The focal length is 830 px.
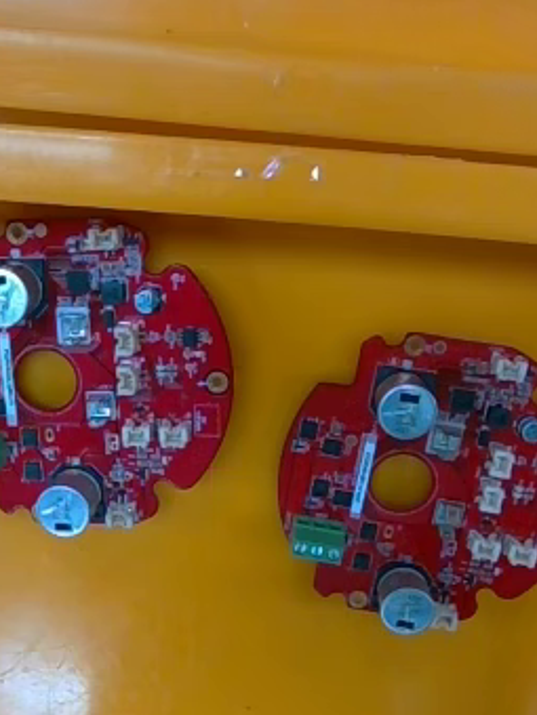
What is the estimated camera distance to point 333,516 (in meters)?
0.260

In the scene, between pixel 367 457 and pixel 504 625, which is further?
pixel 504 625

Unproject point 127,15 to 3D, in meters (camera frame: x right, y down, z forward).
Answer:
(-0.037, -0.089, 0.224)

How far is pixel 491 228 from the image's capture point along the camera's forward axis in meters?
0.183

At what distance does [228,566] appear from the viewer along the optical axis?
26.7cm

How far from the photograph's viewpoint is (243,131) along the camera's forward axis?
0.174m

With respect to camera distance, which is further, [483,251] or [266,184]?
[483,251]

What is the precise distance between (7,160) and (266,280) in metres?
0.094

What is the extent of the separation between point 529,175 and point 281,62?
5.6 cm

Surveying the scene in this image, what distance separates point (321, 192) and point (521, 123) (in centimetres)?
4.1

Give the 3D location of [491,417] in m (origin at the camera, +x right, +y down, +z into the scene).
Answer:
(0.064, 0.018, 0.251)

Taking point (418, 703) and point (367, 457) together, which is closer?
point (367, 457)

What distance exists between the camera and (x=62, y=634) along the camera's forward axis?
0.267 m

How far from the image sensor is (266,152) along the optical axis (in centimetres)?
17.4

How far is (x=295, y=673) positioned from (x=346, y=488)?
0.074 meters

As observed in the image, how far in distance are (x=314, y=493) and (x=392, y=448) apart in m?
0.027

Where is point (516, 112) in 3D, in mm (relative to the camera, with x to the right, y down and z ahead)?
(48, -48, 177)

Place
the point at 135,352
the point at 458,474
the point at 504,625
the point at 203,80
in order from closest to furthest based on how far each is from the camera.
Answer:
the point at 203,80 < the point at 135,352 < the point at 458,474 < the point at 504,625

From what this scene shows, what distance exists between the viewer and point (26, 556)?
0.258 m

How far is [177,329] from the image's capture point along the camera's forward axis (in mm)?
232

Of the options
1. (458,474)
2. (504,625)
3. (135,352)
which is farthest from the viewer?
(504,625)

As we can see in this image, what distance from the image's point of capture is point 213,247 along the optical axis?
0.790ft

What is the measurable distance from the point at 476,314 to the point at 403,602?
0.089 metres
